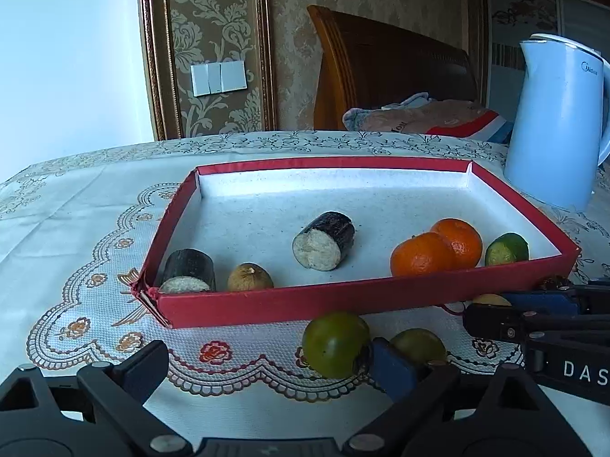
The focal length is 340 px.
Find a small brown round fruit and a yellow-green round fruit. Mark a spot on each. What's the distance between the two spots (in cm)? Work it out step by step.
Small brown round fruit: pixel (248, 277), depth ≈ 18.9 cm
Yellow-green round fruit: pixel (333, 340), depth ≈ 14.1 cm
Offset in the image plane ≈ 4.7 cm
Depth offset = 18.9 - 14.1 = 4.8 cm
Distance = sqrt(offset in the image plane^2 + depth offset^2) = sqrt(4.7^2 + 4.8^2) = 6.7 cm
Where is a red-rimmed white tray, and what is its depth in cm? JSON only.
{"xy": [235, 211], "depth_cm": 30.8}
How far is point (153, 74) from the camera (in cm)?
70.4
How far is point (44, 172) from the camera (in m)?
0.511
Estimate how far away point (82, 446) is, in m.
0.053
